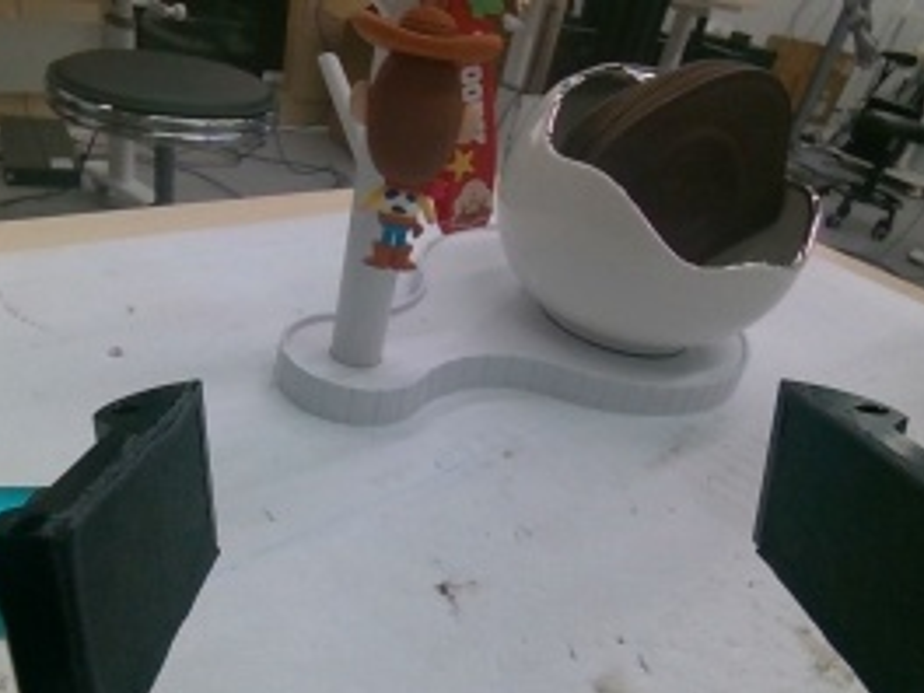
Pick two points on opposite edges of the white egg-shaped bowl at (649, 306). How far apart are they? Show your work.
Actual size ≈ 12.2 cm
Edge pixels: (522, 137), (762, 313)
Size in the image = √((762 - 522)² + (313 - 137)²) = 298 px
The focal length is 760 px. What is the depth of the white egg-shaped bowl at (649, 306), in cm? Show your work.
Distance from the camera = focal length · actual size / size in the image = 760 · 12.2 / 298 = 31.1 cm
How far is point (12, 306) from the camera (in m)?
0.295
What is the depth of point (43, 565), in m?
0.069
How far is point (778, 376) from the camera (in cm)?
38.6
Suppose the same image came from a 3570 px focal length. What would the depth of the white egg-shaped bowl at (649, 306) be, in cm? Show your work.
Distance from the camera = focal length · actual size / size in the image = 3570 · 12.2 / 298 = 146.2 cm
